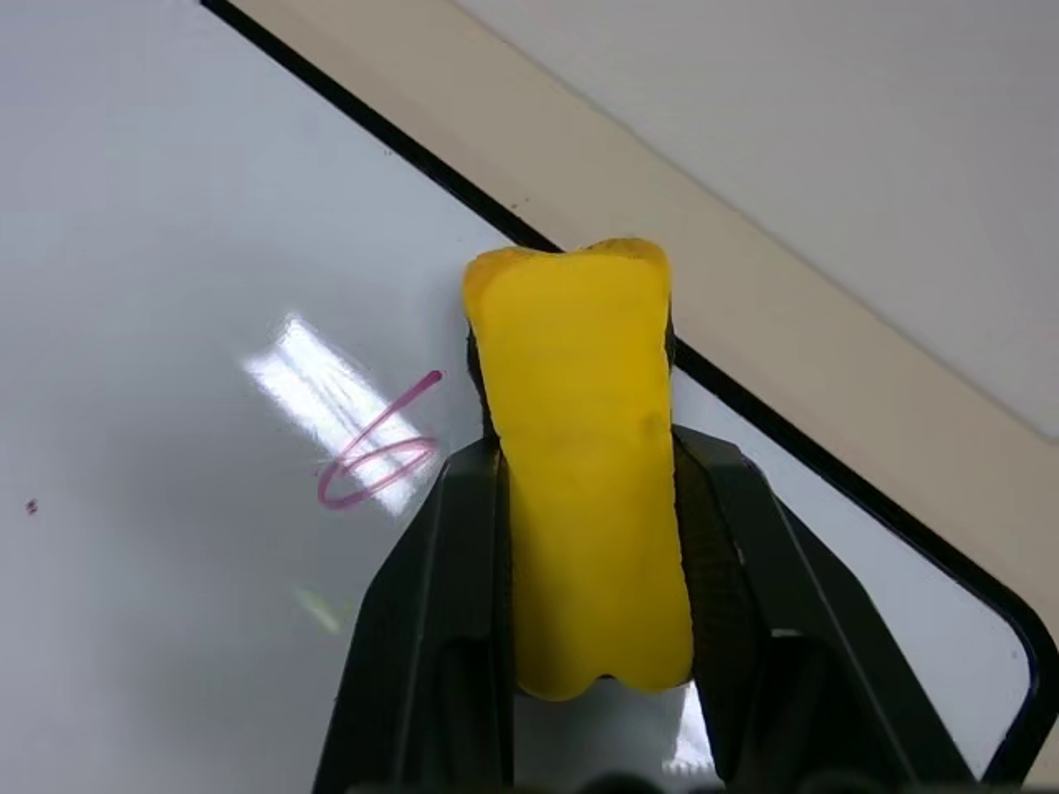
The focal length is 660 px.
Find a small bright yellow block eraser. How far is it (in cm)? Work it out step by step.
Pixel: (568, 326)
Endpoints: (564, 254), (598, 678)
Size in the image = sqrt((598 - 564)^2 + (678 - 254)^2) = 425 px
True size: about 5.9 cm
Distance from the camera = focal length * true size / size in the image = 660 * 5.9 / 425 = 9.2 cm
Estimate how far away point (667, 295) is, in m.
0.10
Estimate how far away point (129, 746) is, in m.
0.11
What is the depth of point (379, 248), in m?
0.13
